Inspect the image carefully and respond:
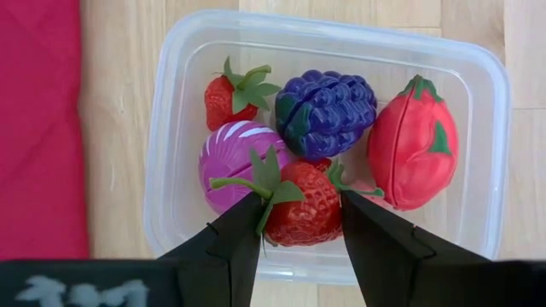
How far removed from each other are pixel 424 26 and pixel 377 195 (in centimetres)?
12.9

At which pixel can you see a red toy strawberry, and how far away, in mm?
(304, 211), 91 mm

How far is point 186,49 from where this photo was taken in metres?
0.130

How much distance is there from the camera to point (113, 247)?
172mm

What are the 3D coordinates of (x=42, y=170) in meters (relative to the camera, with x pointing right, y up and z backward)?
(-0.141, -0.009, -0.166)

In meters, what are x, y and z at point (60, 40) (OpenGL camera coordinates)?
(-0.129, 0.070, -0.165)

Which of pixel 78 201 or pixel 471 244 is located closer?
pixel 471 244

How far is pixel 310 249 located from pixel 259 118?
0.092 meters

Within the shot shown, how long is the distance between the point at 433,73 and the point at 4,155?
0.254 m

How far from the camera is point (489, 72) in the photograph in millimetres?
138

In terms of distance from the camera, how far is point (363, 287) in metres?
0.085

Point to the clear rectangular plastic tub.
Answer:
(175, 111)

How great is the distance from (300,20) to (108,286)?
0.131 m

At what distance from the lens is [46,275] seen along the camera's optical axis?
3.5cm

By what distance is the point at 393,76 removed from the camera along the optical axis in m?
0.189

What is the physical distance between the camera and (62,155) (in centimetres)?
16.6

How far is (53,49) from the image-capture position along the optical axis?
6.50 inches

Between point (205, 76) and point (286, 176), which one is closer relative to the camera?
point (286, 176)
